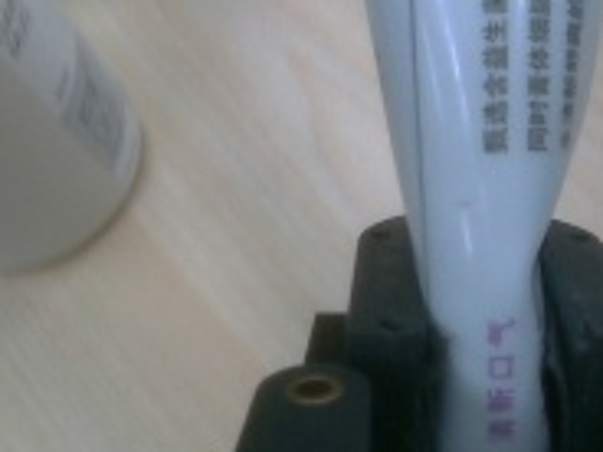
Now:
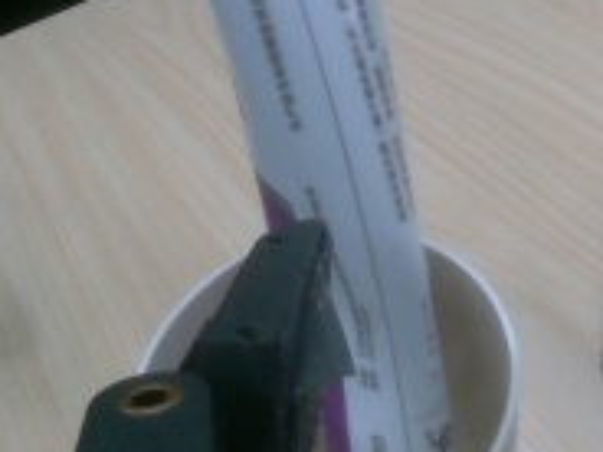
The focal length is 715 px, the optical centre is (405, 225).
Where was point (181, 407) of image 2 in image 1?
on the gripper
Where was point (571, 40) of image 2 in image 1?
out of view
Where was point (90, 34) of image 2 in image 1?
out of view
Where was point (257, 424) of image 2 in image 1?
on the gripper
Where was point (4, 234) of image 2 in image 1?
out of view
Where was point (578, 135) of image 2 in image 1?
out of view
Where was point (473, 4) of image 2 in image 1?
out of view
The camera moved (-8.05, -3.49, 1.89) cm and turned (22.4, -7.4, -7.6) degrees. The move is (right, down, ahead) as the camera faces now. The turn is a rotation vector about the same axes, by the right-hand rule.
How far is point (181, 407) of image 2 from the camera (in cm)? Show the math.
In image 1: it moves with the camera, so can't triangulate
Depth: about 6.5 cm
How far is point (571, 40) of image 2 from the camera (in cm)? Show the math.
In image 1: out of view, so can't triangulate
Depth: about 36.7 cm
